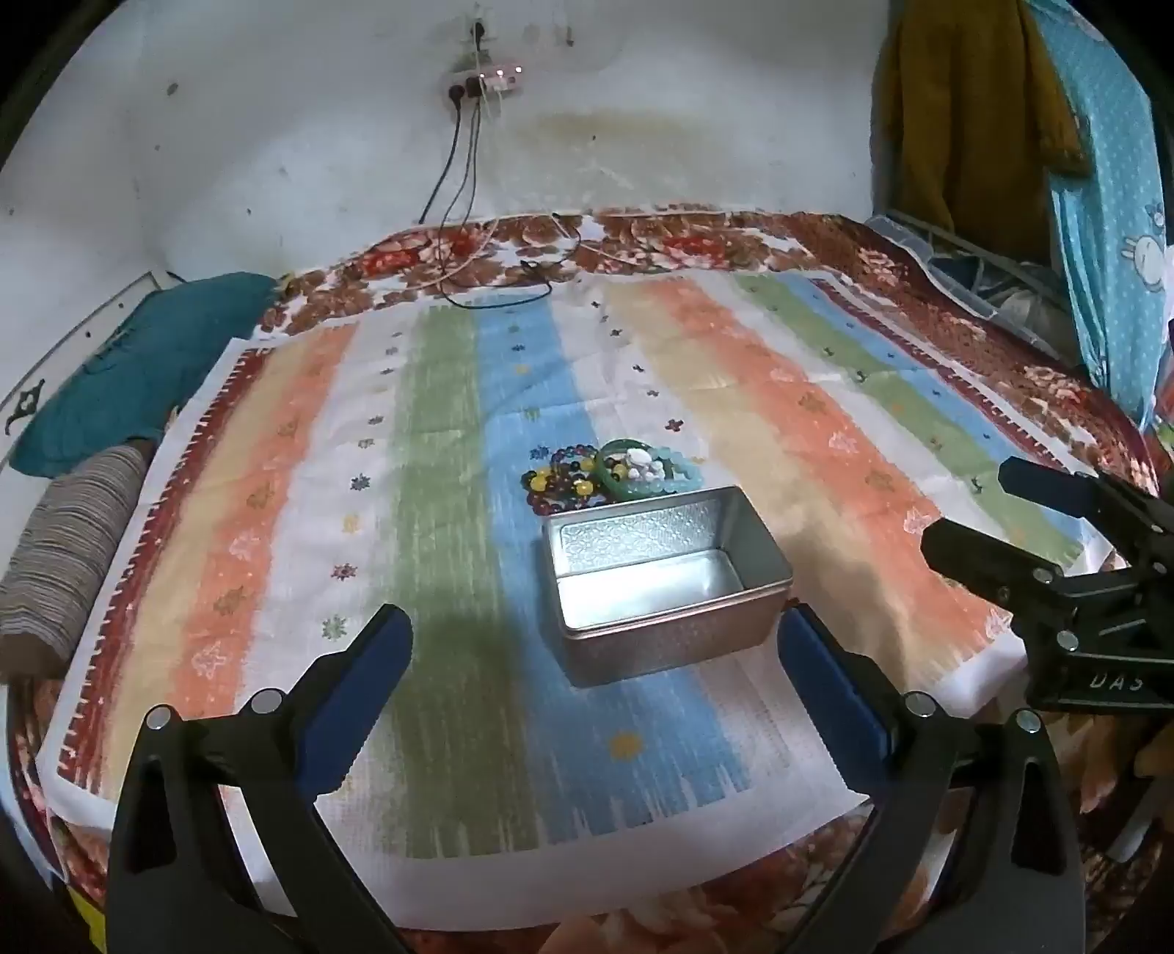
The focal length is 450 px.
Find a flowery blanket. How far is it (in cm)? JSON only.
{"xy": [344, 472], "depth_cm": 41.9}
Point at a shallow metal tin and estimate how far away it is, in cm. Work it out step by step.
Position in the image: (658, 584)
Edges: (654, 499), (687, 664)
Size in pixels = √((687 - 654)² + (664 - 499)²) = 168 px
Physical size ≈ 11.3 cm
Depth = focal length × physical size / size in pixels = 450 × 11.3 / 168 = 30.3 cm
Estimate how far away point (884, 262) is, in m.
0.919
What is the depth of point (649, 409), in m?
0.487
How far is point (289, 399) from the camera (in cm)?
53.4
